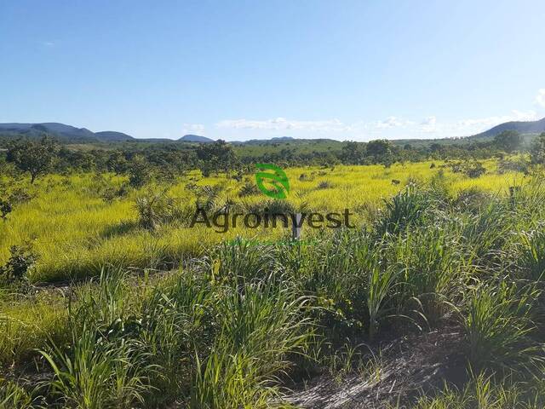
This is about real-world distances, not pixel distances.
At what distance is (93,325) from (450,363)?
2790 mm

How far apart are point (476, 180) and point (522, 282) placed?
44.8 ft

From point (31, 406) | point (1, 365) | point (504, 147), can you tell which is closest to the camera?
point (31, 406)

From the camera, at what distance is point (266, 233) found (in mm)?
7820

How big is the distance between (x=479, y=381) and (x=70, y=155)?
41.1m

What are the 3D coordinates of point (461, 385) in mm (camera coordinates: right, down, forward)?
(1388, 1326, 2893)

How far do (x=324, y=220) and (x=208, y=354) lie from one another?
6635 millimetres

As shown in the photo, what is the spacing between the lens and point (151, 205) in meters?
9.39

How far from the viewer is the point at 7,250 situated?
718cm

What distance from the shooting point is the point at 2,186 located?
17.4m

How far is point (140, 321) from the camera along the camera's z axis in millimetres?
3078

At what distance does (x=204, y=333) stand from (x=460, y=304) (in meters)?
2.49

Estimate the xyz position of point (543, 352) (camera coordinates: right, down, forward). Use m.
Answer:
(2.15, 1.17, 3.13)

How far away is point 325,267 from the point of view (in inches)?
160

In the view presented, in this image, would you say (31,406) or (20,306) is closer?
(31,406)

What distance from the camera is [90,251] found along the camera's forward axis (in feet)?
21.5

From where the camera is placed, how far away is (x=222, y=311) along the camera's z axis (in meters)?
3.25

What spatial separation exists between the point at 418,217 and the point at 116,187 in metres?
15.6

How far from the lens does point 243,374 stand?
112 inches

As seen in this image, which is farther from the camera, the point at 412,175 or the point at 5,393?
the point at 412,175

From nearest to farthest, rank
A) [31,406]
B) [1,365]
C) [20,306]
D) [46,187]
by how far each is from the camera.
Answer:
[31,406], [1,365], [20,306], [46,187]

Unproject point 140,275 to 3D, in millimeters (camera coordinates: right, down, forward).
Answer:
(-1994, 1078, 5984)
